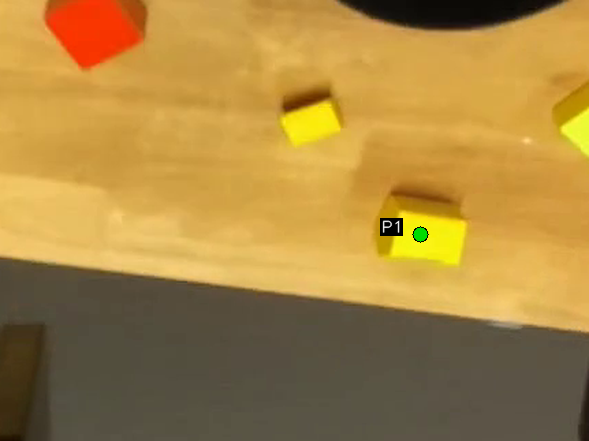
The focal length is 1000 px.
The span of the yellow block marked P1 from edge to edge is 5.2 cm.
